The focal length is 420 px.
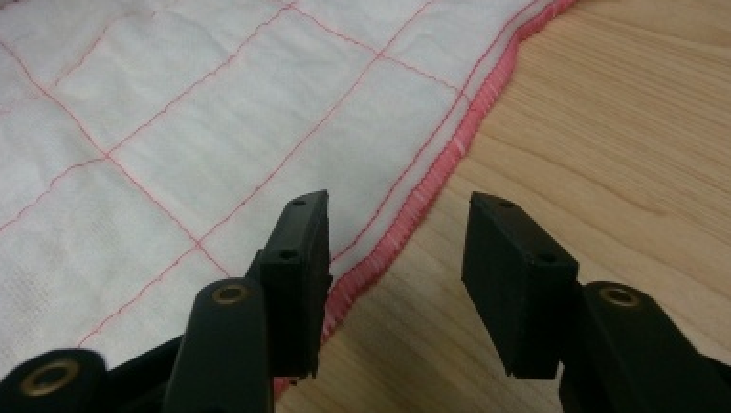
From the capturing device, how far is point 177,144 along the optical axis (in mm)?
140

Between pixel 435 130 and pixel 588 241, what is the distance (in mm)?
57

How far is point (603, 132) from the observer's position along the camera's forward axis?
0.143 meters

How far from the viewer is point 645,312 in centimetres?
6.2

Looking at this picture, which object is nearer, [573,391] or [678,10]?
[573,391]

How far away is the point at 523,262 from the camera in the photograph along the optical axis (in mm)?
68

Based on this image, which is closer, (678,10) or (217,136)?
(217,136)

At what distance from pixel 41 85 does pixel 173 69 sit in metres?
0.051

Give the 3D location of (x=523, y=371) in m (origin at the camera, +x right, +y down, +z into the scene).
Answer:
(0.027, 0.029, 0.072)

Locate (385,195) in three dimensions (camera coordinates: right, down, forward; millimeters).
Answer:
(6, -3, 128)

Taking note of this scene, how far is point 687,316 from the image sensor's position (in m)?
0.114

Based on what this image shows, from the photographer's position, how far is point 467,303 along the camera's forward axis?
0.115m

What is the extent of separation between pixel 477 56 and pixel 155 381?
138 millimetres

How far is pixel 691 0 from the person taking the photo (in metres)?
0.177

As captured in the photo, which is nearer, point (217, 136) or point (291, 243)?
point (291, 243)

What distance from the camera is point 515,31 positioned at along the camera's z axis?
0.517 feet

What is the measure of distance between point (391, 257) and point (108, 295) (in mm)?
81

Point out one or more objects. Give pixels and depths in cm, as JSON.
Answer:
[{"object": "cloth", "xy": [190, 123], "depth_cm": 14.3}]
